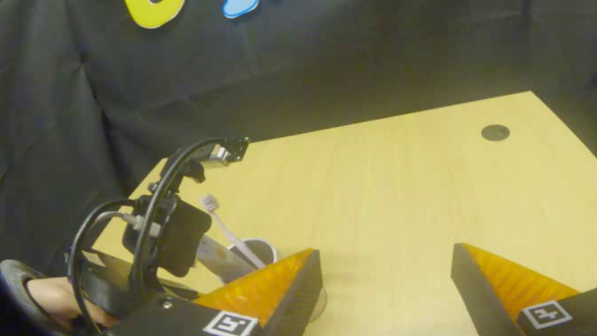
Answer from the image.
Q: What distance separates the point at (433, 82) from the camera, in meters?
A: 0.539
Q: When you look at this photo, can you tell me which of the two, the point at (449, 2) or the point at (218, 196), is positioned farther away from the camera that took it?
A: point at (218, 196)
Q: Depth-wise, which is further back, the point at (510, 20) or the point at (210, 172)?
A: point at (210, 172)
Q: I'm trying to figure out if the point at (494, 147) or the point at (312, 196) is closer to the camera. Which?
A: point at (494, 147)
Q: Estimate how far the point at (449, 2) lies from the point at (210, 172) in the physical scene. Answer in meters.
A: 0.731
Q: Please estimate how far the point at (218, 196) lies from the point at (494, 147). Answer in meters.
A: 0.584
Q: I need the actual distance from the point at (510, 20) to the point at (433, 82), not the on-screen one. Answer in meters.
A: 0.233
